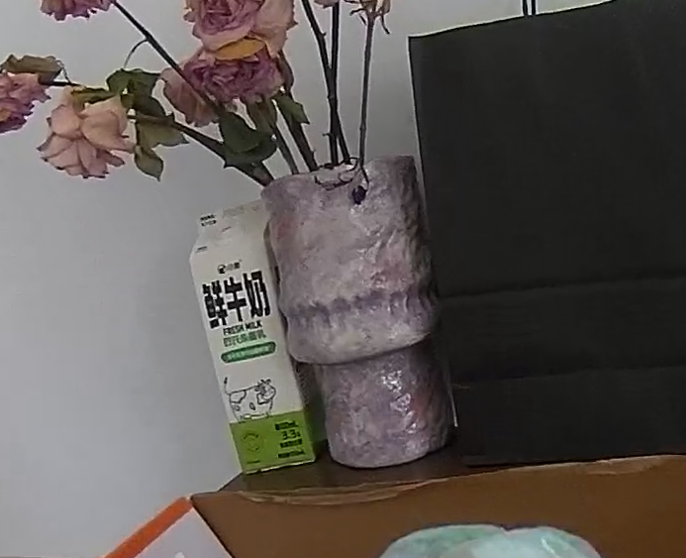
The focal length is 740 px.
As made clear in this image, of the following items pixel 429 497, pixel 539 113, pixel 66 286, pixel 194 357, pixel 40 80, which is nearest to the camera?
pixel 429 497

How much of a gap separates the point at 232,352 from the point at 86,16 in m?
0.329

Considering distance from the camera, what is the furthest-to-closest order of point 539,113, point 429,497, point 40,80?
point 40,80 → point 539,113 → point 429,497

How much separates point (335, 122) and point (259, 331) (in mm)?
198

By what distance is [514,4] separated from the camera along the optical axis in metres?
0.592

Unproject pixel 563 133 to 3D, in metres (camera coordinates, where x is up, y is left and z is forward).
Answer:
(0.107, -0.149, 0.500)

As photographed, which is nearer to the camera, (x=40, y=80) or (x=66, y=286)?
(x=40, y=80)

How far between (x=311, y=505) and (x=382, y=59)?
1.375ft

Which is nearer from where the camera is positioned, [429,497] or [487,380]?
[429,497]

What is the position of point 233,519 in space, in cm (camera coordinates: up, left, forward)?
(-13.1, 6.5, 39.8)

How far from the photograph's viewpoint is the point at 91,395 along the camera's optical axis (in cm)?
89.1

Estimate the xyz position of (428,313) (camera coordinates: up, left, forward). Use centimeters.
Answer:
(-2.8, -6.7, 58.1)

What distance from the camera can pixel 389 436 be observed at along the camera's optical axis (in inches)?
23.33

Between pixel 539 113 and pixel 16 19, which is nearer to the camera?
pixel 539 113

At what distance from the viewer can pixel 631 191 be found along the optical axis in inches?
18.82

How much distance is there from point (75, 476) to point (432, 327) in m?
0.601

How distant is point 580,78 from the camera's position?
0.492 meters

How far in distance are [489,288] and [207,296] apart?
257mm

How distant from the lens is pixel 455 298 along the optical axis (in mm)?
542

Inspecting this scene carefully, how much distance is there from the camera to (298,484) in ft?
1.981

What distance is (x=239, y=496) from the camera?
0.395 m

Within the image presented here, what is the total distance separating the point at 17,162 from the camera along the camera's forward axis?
888mm

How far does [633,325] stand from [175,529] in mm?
330
